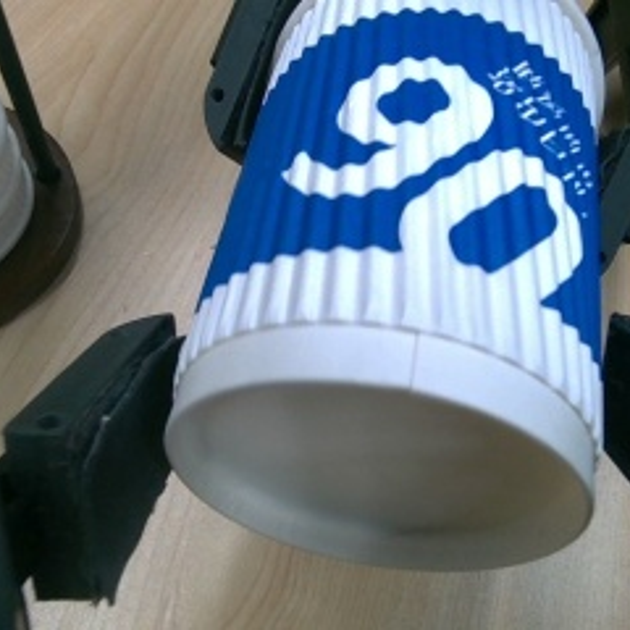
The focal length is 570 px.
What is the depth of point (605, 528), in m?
0.18
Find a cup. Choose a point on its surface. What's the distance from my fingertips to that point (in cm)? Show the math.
Where the fingertips would meet: pixel (377, 353), depth ~ 11.4 cm
Cup: pixel (384, 431), depth ~ 6.3 cm
Forward = object depth - fingertip depth = 6.3 - 11.4 = -5.1 cm
Right of the fingertips ~ -0.3 cm
Down from the fingertips ~ 0.5 cm
Straight-line distance = sqrt(forward**2 + right**2 + down**2) = sqrt((-5.1)**2 + (-0.3)**2 + 0.5**2) = 5.1 cm
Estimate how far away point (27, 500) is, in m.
0.06
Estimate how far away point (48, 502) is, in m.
0.06
